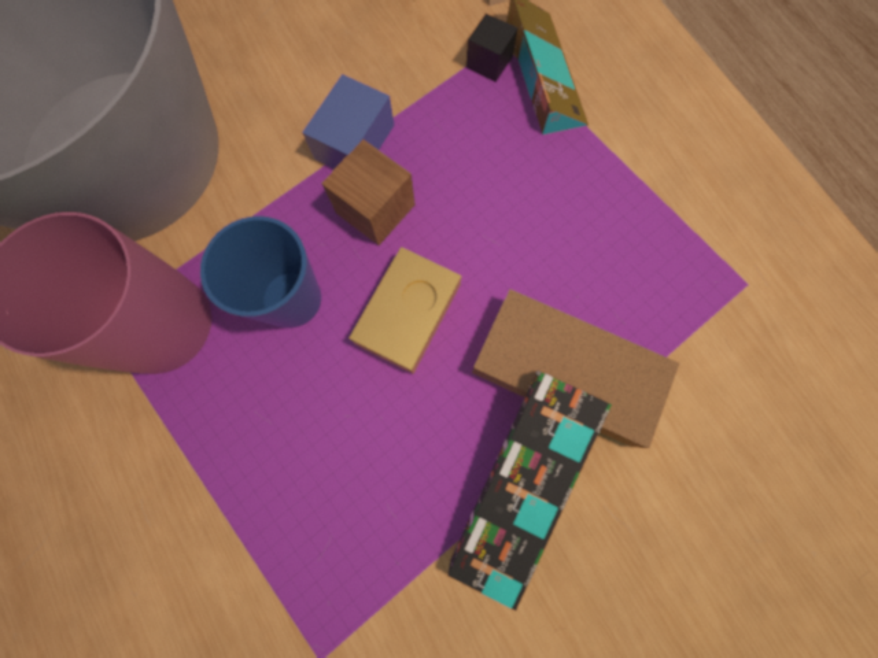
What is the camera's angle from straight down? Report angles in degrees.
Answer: 13°
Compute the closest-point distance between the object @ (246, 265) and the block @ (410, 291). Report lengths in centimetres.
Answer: 4 centimetres
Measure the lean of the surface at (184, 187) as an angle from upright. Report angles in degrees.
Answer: 14°
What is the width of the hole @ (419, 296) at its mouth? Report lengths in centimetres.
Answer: 3 centimetres
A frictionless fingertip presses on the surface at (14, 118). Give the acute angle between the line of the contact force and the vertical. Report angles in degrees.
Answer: 76°
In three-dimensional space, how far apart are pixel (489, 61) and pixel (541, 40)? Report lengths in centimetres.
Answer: 5 centimetres
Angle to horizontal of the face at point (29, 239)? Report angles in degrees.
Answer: 90°
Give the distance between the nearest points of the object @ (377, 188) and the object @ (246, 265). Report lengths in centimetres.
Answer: 5 centimetres
